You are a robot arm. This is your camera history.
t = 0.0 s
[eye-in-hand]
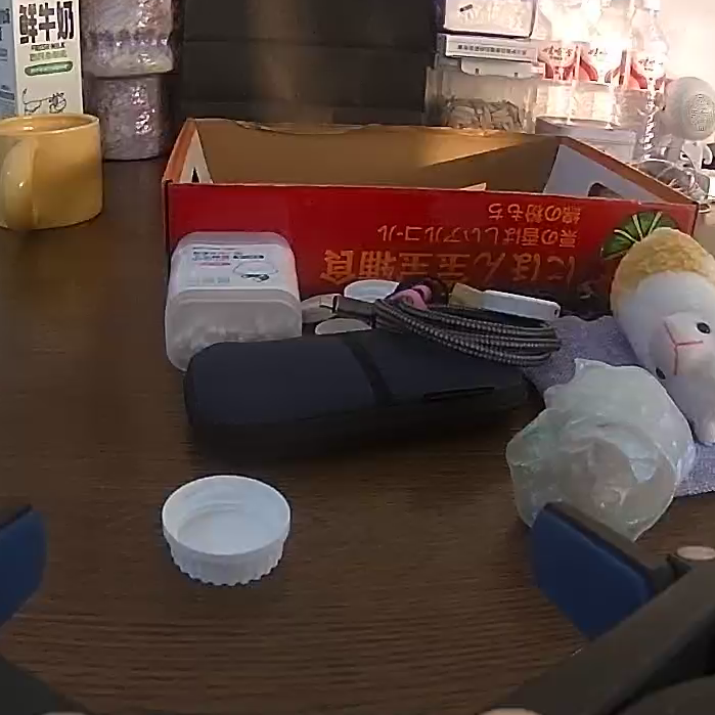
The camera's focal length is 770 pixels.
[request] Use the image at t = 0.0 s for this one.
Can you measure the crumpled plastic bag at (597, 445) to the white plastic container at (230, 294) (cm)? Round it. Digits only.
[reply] 18
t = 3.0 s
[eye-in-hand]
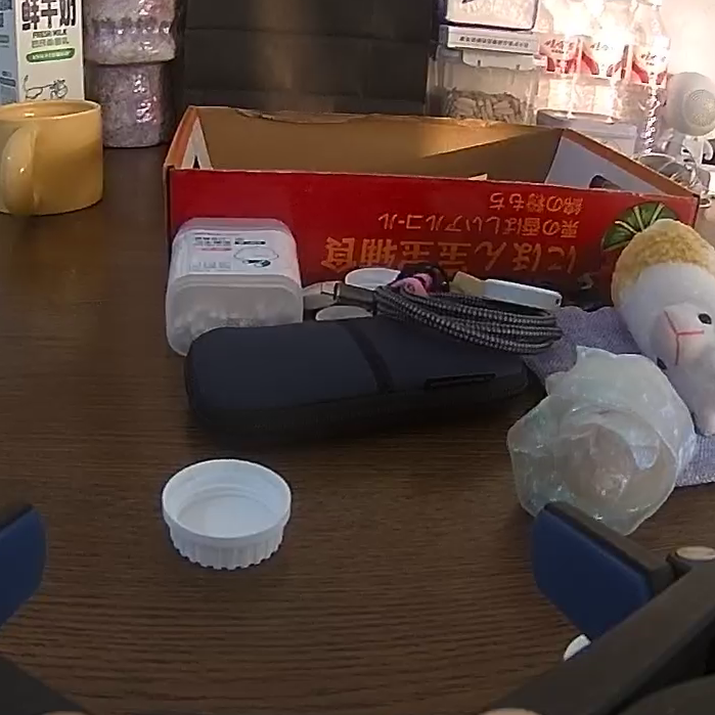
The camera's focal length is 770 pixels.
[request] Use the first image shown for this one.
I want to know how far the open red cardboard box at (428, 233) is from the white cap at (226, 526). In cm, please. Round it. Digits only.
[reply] 24
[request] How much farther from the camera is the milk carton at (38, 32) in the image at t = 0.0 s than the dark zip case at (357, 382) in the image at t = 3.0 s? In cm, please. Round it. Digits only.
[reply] 38
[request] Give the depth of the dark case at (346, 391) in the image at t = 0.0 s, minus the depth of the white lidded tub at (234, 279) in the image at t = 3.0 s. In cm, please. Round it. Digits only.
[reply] -5
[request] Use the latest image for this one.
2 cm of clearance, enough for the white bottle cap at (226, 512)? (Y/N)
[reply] N
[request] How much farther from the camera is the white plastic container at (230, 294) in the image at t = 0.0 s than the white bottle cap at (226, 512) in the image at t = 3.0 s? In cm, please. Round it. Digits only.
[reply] 11
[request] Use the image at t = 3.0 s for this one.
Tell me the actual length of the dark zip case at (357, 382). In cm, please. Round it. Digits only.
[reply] 14
